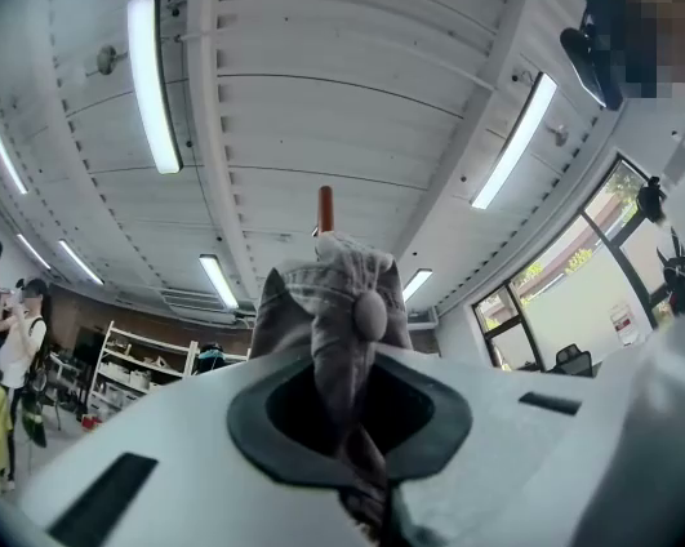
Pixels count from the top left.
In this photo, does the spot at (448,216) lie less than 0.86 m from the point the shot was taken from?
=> no
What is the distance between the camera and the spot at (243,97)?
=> 0.9 m
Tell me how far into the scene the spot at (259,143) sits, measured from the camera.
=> 1.2 m
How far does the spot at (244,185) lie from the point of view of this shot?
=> 1.5 m
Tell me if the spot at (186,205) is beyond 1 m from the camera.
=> yes
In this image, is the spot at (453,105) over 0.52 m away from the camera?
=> yes
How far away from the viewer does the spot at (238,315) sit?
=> 3.4 m
